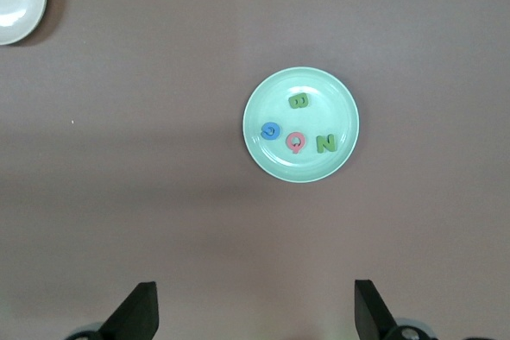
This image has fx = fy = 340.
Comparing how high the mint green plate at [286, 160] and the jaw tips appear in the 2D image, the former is higher.
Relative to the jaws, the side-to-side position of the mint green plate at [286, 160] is 2.9 cm to the right.
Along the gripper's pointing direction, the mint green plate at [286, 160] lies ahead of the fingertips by 44.5 cm.
